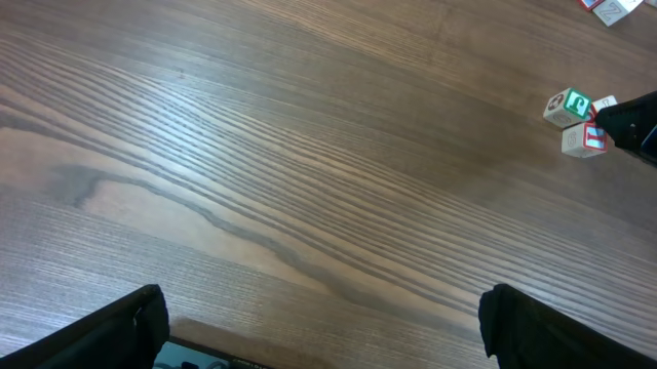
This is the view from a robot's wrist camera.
Input: Estimate the camera's range to the small green-faced wooden letter cube. Report lengths in centimetres. Leave out the unit.
Output: 36.7
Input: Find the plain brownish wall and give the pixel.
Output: Plain brownish wall not visible.
